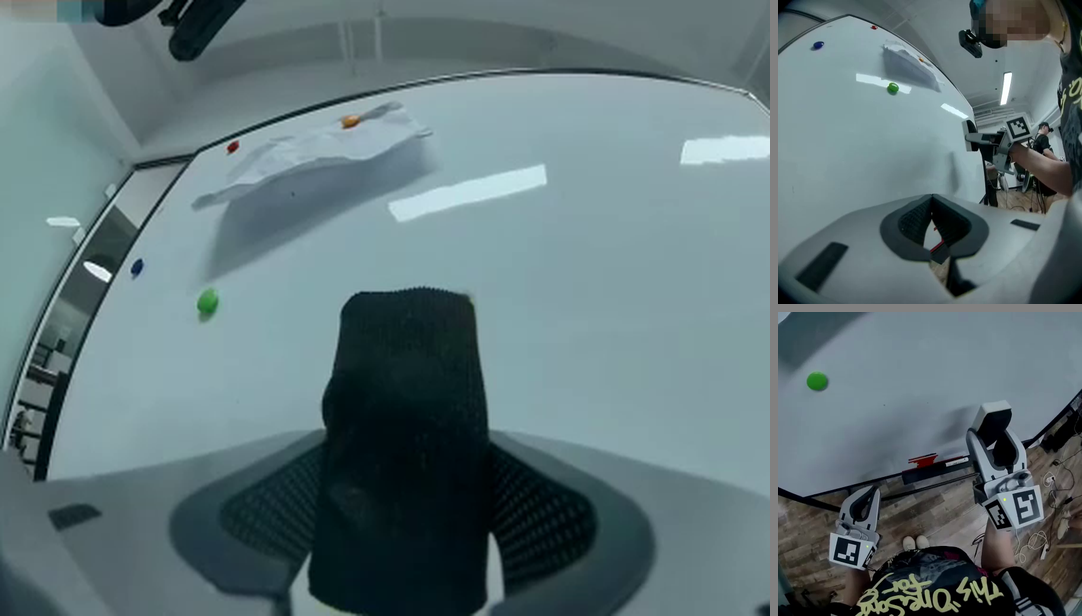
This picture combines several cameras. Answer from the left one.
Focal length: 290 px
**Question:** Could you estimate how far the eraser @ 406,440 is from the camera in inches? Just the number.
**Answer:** 3.3

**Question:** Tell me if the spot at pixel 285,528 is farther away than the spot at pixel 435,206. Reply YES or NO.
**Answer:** NO

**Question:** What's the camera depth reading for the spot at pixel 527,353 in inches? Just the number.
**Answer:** 7.0

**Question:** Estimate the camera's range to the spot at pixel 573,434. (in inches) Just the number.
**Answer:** 5.7

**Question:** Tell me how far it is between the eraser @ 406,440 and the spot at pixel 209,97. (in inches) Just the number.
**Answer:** 109.5

